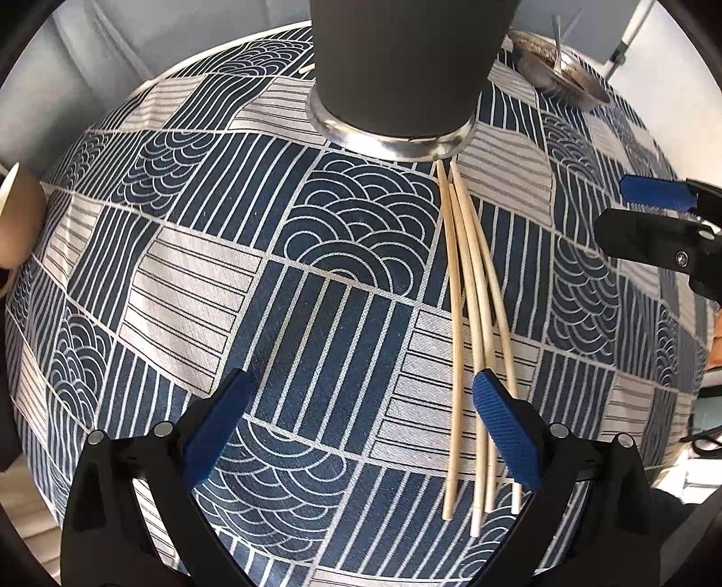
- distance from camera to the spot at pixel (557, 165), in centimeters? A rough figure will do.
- About 16 cm.
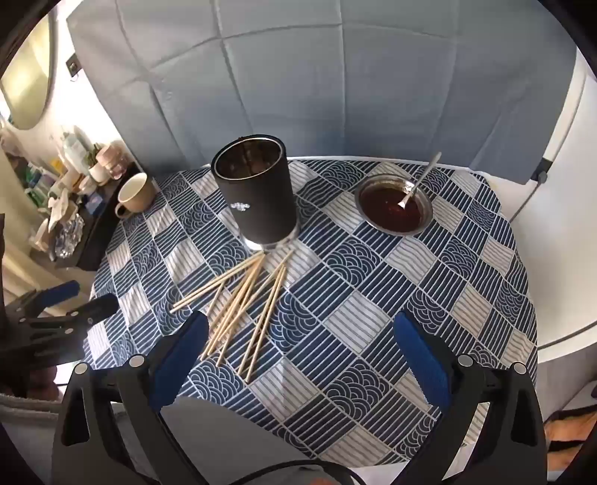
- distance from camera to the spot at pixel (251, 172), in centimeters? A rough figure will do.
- About 36 cm.
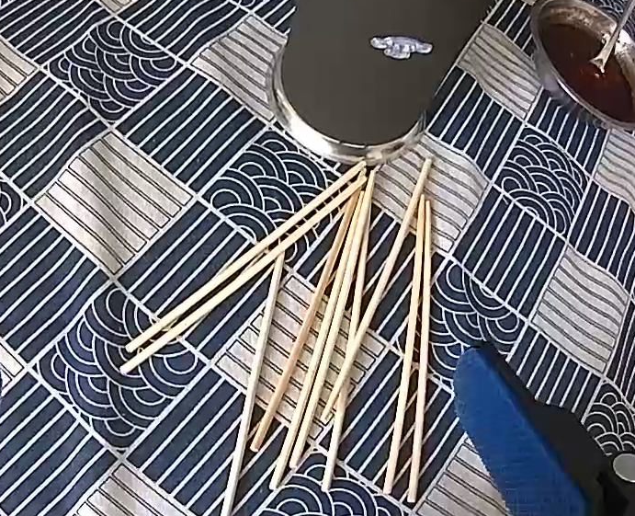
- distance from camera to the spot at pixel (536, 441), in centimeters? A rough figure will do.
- About 9 cm.
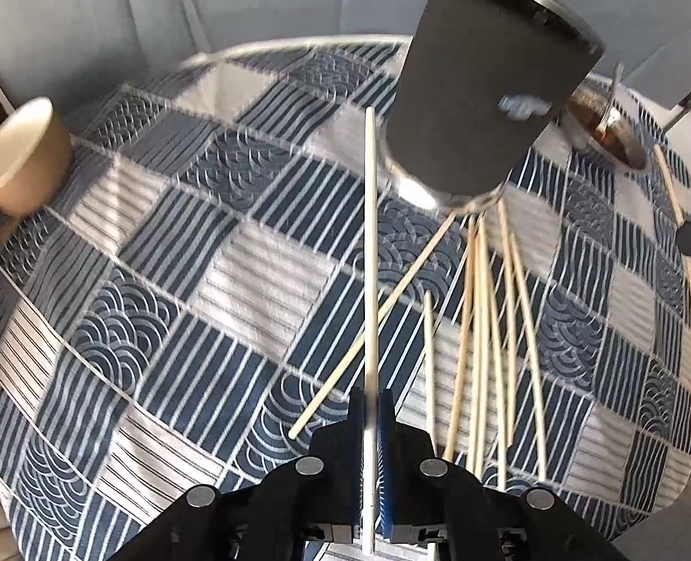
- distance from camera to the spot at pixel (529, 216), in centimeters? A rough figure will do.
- About 28 cm.
